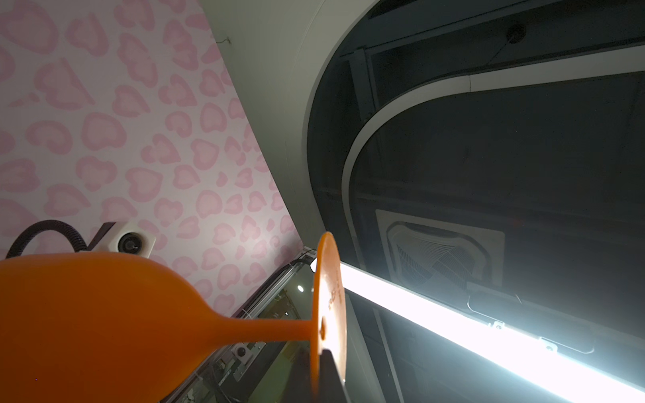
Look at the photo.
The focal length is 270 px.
[INFO] far object the spot at x=161, y=135 vs the spot at x=95, y=115: spot at x=161, y=135
[INFO] the spot at x=21, y=12 depth from viewpoint (inches): 16.4
[INFO] farther from camera (the spot at x=413, y=322 vs the spot at x=572, y=33): spot at x=572, y=33
